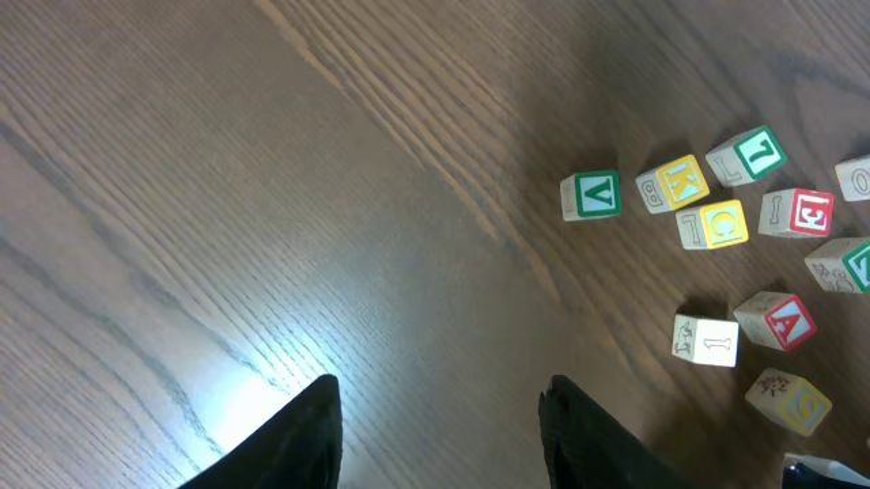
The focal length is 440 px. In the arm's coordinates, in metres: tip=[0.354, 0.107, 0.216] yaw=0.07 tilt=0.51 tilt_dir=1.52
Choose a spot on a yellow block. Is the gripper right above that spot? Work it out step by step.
Yellow block: pixel (681, 177)
Spot straight below the gripper: (415, 306)
Offset right in the picture ~ 0.180 m
Offset up in the picture ~ 0.091 m
Picture right, in the arm's axes = (cos(yaw), sin(yaw)) = (cos(0.07), sin(0.07)) = (0.998, 0.070)
Picture up, in the arm's axes = (-sin(yaw), cos(yaw)) = (-0.070, 0.998)
Move = offset right * picture right + offset up * picture up = 0.180 * (0.998, 0.070) + 0.091 * (-0.070, 0.998) = (0.173, 0.103) m
New position = tip + move = (0.354, 0.107) + (0.173, 0.103) = (0.527, 0.210) m
Distance to move = sqrt(0.173**2 + 0.103**2) = 0.201 m
Lined up (within 0.02 m)? 0.201 >= 0.02, so no
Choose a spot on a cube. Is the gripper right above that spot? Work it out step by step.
Cube: pixel (748, 156)
Spot straight below the gripper: (415, 306)
Offset right in the picture ~ 0.227 m
Offset up in the picture ~ 0.106 m
Picture right, in the arm's axes = (cos(yaw), sin(yaw)) = (cos(0.07), sin(0.07)) = (0.998, 0.070)
Picture up, in the arm's axes = (-sin(yaw), cos(yaw)) = (-0.070, 0.998)
Move = offset right * picture right + offset up * picture up = 0.227 * (0.998, 0.070) + 0.106 * (-0.070, 0.998) = (0.219, 0.122) m
New position = tip + move = (0.354, 0.107) + (0.219, 0.122) = (0.573, 0.229) m
Distance to move = sqrt(0.219**2 + 0.122**2) = 0.251 m
Lined up (within 0.02 m)? 0.251 >= 0.02, so no
